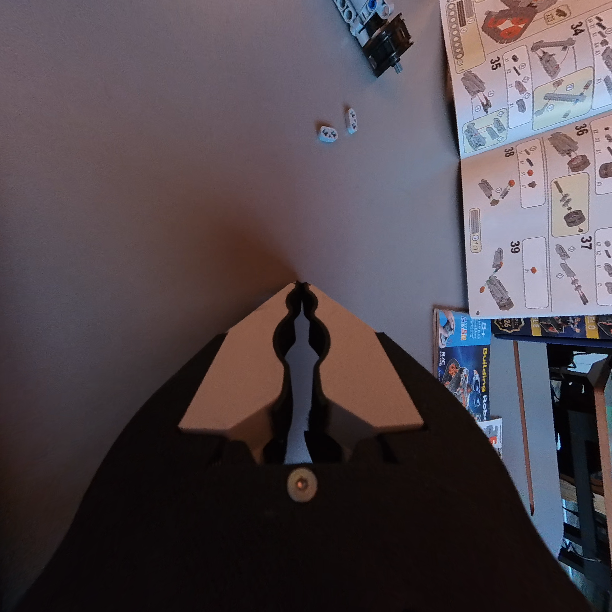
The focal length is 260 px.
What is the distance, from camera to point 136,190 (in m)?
0.11

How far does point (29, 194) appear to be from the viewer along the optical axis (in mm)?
90

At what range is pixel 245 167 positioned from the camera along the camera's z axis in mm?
139

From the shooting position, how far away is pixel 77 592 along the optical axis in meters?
0.04

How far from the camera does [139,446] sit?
0.06 meters

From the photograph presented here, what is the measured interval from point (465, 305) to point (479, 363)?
0.07 meters

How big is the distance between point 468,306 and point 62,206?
0.34 meters

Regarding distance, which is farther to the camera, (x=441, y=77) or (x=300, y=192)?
(x=441, y=77)

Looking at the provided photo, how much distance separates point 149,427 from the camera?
2.55 inches

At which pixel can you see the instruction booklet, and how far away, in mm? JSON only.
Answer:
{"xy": [536, 159], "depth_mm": 252}

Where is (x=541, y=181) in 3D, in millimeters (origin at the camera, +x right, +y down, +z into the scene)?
(229, -121, 250)

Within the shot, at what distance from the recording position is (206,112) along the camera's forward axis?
0.13 meters

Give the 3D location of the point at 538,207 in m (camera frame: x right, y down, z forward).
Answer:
(0.228, -0.097, 0.252)

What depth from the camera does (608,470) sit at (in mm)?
1185

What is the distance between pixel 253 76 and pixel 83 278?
139 millimetres

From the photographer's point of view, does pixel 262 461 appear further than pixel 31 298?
Yes

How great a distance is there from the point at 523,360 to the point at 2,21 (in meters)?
0.57

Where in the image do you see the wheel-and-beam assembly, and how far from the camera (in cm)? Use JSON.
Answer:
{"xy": [377, 36], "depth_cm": 18.2}

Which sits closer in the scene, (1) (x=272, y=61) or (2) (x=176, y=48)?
(2) (x=176, y=48)

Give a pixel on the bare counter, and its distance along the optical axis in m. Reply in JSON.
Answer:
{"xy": [132, 165], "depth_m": 0.109}
